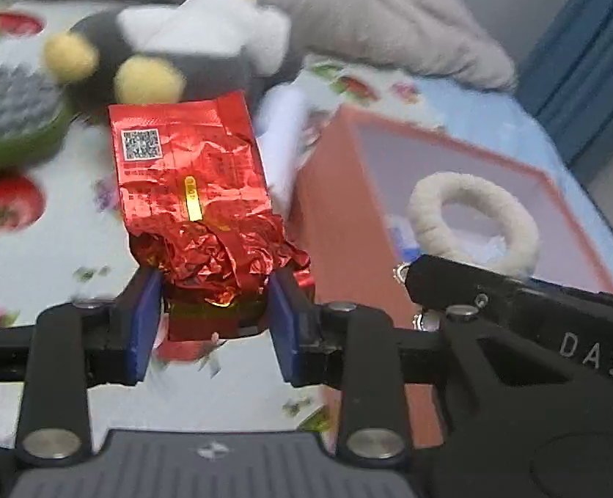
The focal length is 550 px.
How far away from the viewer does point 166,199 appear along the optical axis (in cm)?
16.7

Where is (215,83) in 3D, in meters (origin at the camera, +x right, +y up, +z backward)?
(-0.079, 0.145, -0.464)

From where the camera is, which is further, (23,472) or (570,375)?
(570,375)

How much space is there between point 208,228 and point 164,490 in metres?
0.116

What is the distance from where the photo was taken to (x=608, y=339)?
0.379 ft

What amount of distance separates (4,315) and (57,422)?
32.1cm

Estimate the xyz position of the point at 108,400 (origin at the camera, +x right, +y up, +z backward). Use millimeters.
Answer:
(-127, -105, -340)

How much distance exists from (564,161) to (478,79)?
158.6 centimetres

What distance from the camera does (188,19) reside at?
48.5 cm

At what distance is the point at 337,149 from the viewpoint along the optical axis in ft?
1.589

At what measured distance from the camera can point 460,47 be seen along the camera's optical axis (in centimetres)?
96.7

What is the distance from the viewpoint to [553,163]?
1.009 m

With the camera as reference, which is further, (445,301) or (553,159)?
(553,159)

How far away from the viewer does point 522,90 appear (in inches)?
99.27

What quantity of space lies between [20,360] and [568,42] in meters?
2.740

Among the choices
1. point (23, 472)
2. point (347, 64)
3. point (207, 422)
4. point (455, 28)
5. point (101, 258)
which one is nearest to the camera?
point (23, 472)

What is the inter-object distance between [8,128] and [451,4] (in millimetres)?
1083

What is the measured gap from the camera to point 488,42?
1174 millimetres

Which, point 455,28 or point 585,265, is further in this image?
point 455,28

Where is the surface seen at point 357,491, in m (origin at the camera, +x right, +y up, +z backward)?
(0.007, -0.028, -0.059)

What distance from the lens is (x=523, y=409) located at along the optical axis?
2.84 inches

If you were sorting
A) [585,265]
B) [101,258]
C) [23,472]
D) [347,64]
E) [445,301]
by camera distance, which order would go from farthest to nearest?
1. [347,64]
2. [585,265]
3. [101,258]
4. [445,301]
5. [23,472]

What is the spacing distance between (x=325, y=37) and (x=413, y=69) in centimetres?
20.8
